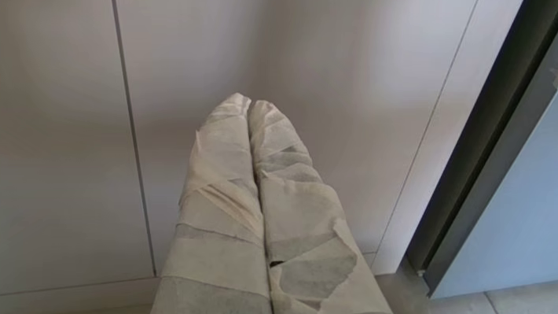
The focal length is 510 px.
Can you tell me which is farther away, the spot at pixel (389, 17) or the spot at pixel (399, 235)?
1: the spot at pixel (389, 17)
2: the spot at pixel (399, 235)
Answer: 2
Let me check the distance from the spot at pixel (2, 52) to the spot at pixel (80, 42).
1: 19.5 cm
2: 9.2 cm
3: 41.3 cm
Answer: 2
How far does the camera sit from the spot at pixel (2, 52)?
1: 88.0 cm
2: 137.3 cm
3: 214.2 cm
4: 56.5 cm
Answer: 4
For this image, is the spot at pixel (394, 25) less than 100 cm away from the camera?
1: No
2: Yes
Answer: 2
The spot at pixel (80, 42) and the spot at pixel (524, 36): which is further from the camera?
1: the spot at pixel (524, 36)
2: the spot at pixel (80, 42)
Answer: 1
What's the as-the-crow-flies distance from the spot at pixel (394, 25) to the spot at pixel (449, 270)?
1: 56.3 cm
2: 5.6 cm
3: 12.0 cm
4: 26.0 cm
Answer: 1
If I'm looking through this camera, how far away is the spot at pixel (449, 270)?
1: 106.4 cm
2: 174.5 cm
3: 64.9 cm
4: 39.5 cm
Answer: 1
how far away is the spot at pixel (524, 36) from the spot at pixel (389, 17)
1: 22.0 cm
2: 37.9 cm
Answer: 1
